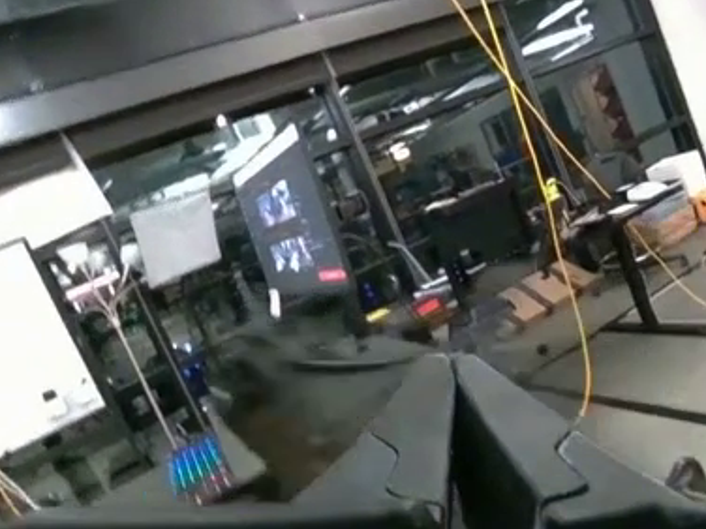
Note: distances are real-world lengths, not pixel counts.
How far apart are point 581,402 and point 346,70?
2652mm

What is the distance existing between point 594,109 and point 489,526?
222.80 inches

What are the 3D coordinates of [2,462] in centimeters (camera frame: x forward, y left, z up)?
(292.4, 162.5, -92.5)

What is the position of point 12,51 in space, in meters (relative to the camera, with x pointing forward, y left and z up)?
(3.472, 1.861, 1.168)

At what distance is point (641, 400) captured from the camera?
2.803 m

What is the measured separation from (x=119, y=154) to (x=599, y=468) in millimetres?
3964

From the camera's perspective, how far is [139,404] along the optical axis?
3.407 m

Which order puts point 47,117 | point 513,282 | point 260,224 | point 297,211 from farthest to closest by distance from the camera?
point 47,117 → point 513,282 → point 260,224 → point 297,211

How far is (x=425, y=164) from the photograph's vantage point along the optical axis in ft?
14.826

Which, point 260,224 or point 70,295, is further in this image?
point 70,295

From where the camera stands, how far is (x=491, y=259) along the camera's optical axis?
8.539 feet

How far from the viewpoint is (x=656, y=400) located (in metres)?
2.742

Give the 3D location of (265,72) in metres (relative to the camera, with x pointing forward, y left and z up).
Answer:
(4.050, 0.562, 1.261)

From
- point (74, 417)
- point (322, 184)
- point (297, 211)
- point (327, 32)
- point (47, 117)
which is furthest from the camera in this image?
point (327, 32)

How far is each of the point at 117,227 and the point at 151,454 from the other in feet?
4.151

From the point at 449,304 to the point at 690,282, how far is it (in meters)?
2.345

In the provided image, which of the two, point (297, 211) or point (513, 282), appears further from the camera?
point (513, 282)

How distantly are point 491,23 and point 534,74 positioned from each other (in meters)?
0.696

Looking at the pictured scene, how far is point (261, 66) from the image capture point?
155.41 inches

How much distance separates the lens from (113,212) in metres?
3.586

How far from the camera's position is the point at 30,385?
2993 millimetres

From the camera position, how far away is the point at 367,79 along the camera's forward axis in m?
4.412
